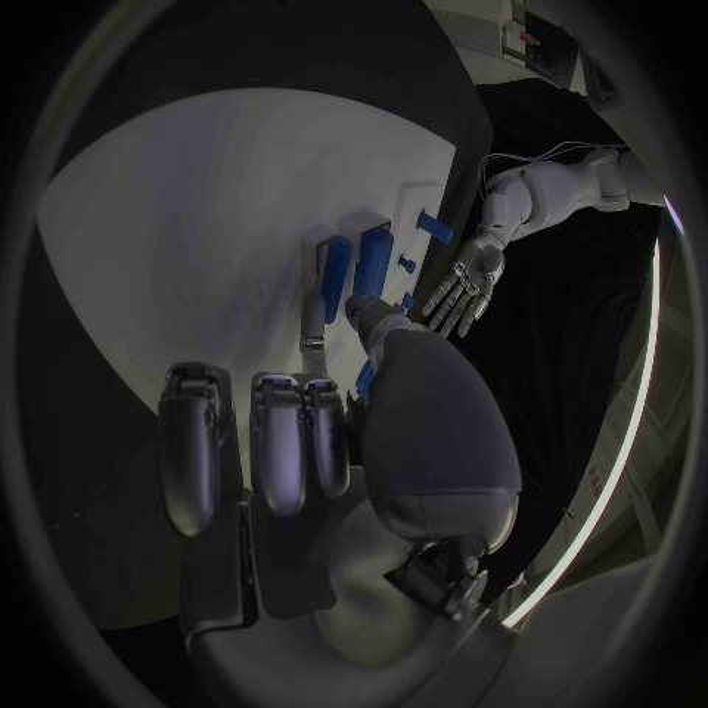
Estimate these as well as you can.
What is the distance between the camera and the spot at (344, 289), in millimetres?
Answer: 157 millimetres.
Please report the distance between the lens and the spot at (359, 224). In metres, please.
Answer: 0.129 metres.
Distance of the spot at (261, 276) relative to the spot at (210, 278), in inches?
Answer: 1.2 inches.
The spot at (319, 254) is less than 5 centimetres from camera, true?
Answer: No.
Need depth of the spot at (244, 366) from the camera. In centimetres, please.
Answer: 12.1 centimetres.
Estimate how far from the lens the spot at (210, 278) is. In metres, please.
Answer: 0.077 metres.
